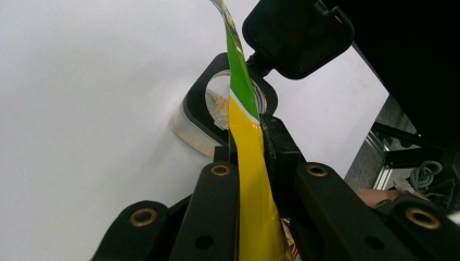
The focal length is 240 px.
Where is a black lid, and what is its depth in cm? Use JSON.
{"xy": [299, 34], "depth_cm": 18.5}
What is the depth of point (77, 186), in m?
0.22
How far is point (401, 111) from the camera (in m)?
1.50
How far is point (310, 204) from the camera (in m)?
0.06
